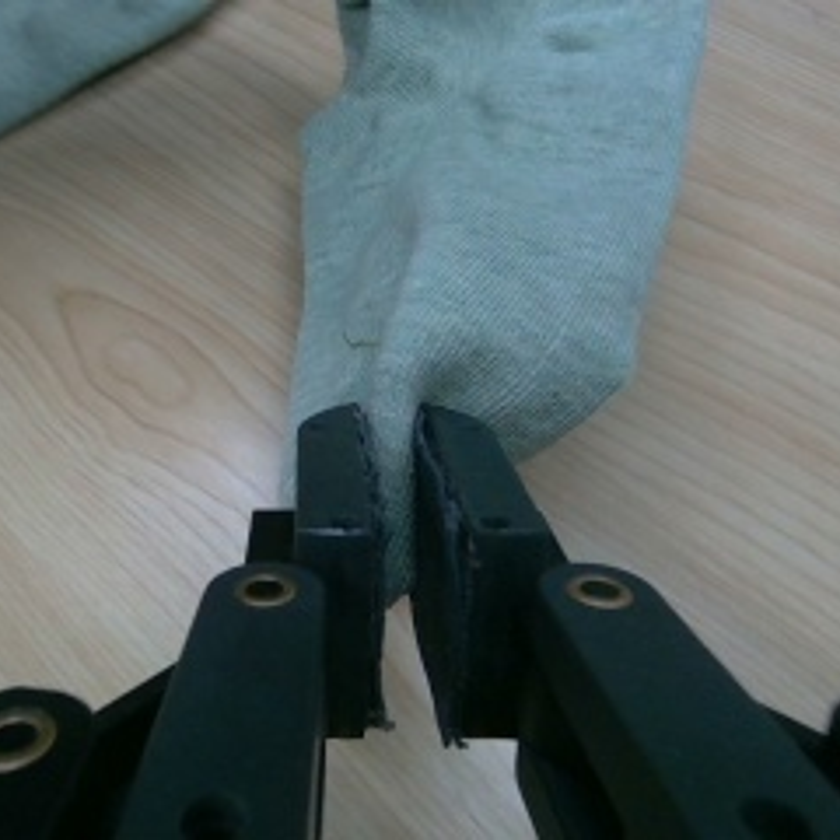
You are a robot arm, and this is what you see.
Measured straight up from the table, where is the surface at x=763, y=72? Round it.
It's 0 cm up.
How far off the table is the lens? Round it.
It's 14 cm up.
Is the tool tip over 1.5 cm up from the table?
yes
